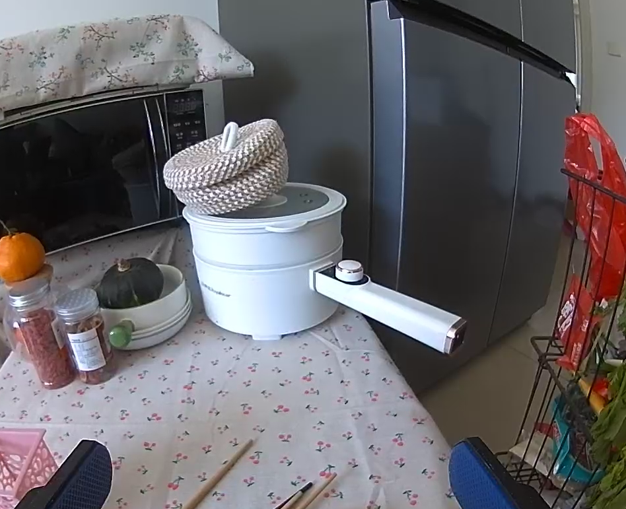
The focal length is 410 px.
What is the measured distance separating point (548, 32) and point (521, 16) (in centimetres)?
14.0

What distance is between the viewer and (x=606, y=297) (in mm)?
303

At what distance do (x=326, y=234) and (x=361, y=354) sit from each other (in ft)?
0.59

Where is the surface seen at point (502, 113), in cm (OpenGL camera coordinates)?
(34.8, 27.2, -66.7)

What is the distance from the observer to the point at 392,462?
1.267ft

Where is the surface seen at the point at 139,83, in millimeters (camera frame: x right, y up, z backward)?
(-301, 323, -646)

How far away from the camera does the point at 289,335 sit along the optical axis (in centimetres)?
62.1

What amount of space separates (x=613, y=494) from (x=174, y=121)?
32.88 inches

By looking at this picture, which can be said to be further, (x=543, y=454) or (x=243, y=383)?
(x=243, y=383)

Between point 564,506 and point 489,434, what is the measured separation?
56.7cm

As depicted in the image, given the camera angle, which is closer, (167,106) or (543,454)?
(543,454)

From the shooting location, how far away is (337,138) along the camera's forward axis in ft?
2.26

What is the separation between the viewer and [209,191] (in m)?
0.53

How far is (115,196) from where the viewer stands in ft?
2.31

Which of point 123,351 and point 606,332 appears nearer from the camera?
point 606,332

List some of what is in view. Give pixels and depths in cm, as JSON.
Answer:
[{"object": "fridge", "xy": [444, 127], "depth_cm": 58.3}]

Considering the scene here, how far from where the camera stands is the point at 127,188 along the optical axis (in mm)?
716

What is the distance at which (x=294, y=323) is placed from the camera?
601mm
